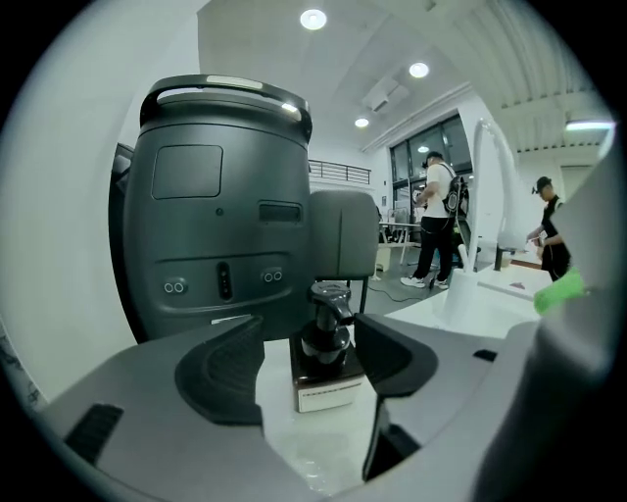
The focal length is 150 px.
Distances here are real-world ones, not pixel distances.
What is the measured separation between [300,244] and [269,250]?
0.294 feet

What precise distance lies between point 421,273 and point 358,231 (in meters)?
1.370

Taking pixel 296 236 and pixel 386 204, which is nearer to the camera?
pixel 296 236

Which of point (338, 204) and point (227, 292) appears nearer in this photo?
point (227, 292)

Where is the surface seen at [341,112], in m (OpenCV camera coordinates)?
(0.997, -4.396, 3.766)

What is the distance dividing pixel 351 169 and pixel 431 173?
5010mm

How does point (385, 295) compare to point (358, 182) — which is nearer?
point (385, 295)

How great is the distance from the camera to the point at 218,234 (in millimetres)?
286

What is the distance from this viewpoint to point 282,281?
0.376 m

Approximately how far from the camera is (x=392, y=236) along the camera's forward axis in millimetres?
2248

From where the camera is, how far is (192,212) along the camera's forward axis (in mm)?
254

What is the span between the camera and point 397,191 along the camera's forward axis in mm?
5241

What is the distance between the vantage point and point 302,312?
1.387 ft

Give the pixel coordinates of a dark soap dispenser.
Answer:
(325, 345)

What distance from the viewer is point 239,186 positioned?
296mm

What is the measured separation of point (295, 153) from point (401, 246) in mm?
2510

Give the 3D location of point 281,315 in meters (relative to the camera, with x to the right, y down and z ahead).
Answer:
(-0.081, 0.191, 0.381)

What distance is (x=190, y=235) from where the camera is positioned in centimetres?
25.8
